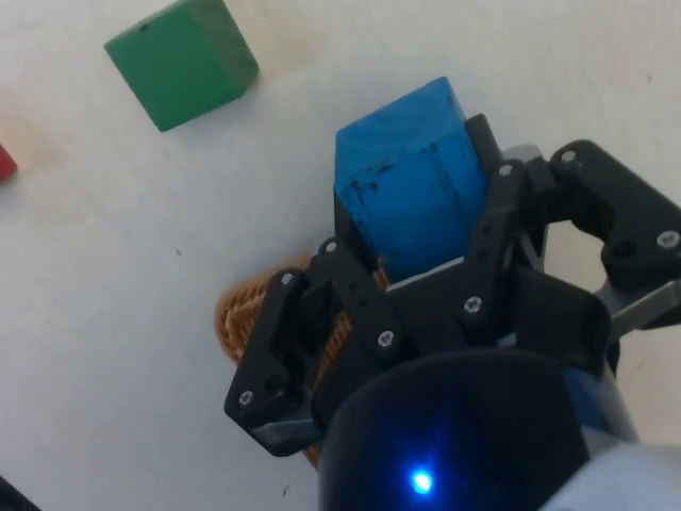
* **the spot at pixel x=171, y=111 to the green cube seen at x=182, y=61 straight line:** 1.1 inches
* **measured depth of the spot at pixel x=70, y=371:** 19.8 inches
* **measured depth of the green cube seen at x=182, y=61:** 12.4 inches
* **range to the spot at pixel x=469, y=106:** 14.4 inches
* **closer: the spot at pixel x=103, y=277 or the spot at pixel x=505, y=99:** The spot at pixel x=505, y=99
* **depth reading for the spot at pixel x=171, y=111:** 13.0 inches
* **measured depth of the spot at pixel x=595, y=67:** 13.7 inches
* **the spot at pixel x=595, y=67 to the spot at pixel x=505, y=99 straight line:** 1.9 inches
